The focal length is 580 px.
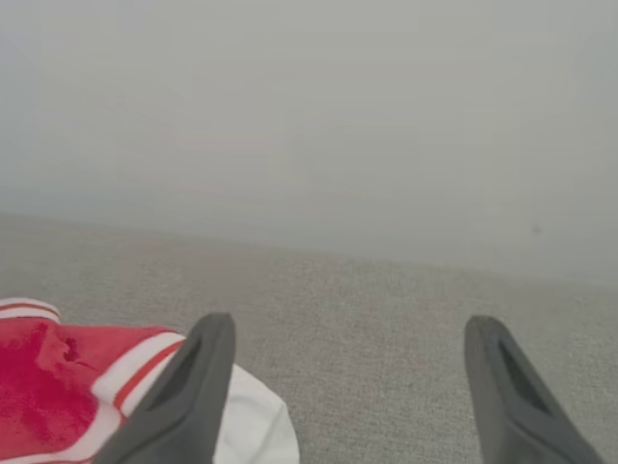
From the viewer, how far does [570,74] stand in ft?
1.528

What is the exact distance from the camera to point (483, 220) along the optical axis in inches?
21.16

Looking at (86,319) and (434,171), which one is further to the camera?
(434,171)

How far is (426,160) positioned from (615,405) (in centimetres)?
30.3

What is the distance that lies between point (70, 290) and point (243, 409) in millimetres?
181

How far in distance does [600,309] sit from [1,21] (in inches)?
21.41

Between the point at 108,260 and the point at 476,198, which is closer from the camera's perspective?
the point at 108,260

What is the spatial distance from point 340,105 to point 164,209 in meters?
0.213

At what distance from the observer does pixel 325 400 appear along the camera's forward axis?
25.8 cm

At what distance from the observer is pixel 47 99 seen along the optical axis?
56.8 cm

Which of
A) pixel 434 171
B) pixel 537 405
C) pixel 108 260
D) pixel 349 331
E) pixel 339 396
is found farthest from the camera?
pixel 434 171

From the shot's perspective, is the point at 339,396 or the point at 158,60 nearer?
the point at 339,396

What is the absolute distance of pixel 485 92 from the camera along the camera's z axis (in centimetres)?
48.5

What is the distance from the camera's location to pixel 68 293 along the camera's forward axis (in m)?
0.333

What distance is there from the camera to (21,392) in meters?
0.212

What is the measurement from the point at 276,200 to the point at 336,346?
0.294 metres

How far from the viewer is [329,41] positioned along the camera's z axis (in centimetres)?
49.2

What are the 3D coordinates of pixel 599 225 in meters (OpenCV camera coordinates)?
(0.267, -0.006, 0.518)

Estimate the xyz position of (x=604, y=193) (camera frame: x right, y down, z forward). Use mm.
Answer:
(263, -34, 503)

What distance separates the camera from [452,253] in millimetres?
559

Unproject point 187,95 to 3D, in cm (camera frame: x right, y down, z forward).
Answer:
(-10.8, -12.2, 53.8)

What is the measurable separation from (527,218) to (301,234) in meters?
0.218

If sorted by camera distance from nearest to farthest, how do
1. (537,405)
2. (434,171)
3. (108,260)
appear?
(537,405) < (108,260) < (434,171)
